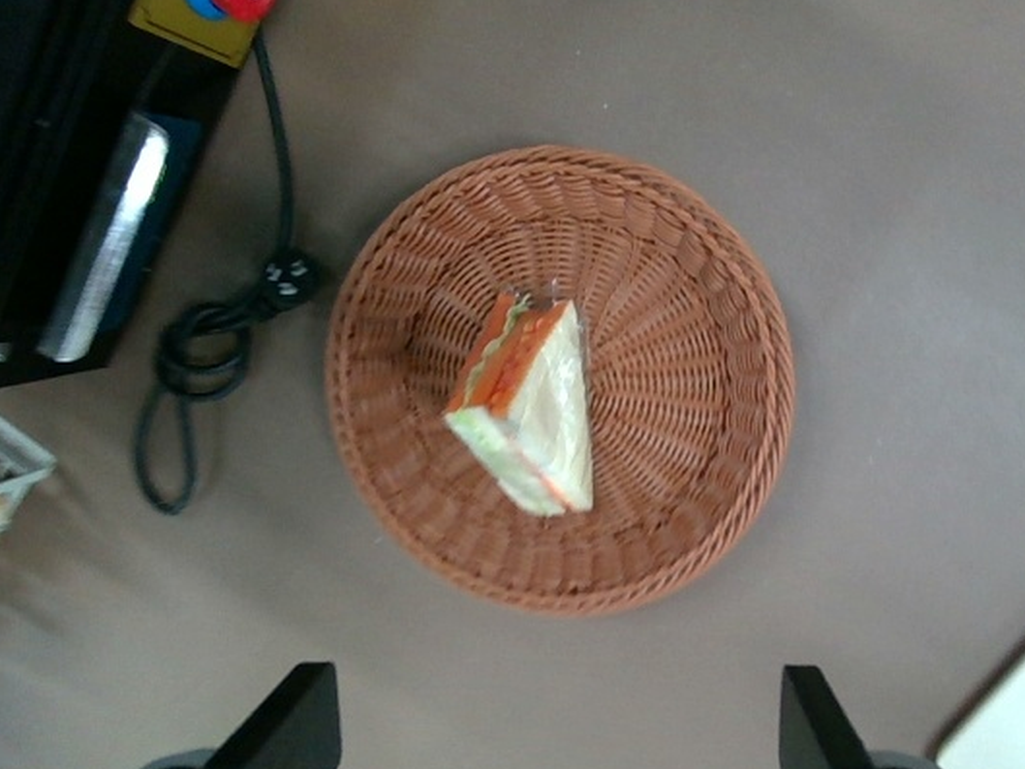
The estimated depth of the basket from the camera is 48.9 centimeters.
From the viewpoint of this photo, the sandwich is 39.5 centimeters away.
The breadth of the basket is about 28.9 centimeters.
